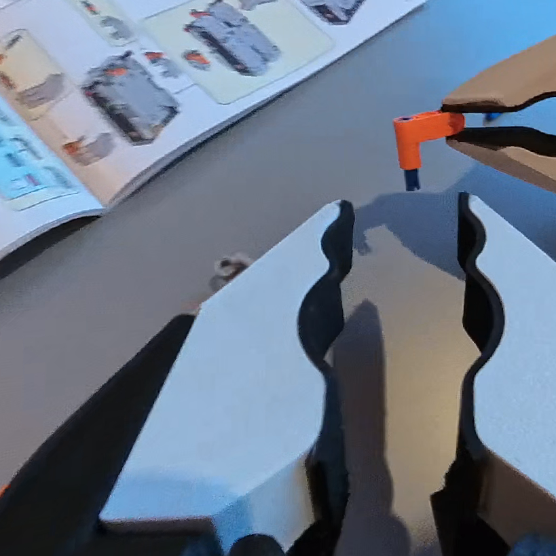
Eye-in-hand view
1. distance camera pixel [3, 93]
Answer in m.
That's 0.255 m.
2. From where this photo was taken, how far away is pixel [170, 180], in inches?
9.5 in, roughly.
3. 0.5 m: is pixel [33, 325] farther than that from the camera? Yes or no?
no
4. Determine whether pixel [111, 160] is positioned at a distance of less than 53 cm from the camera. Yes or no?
yes
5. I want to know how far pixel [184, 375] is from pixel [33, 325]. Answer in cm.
That's roughly 15.2 cm.
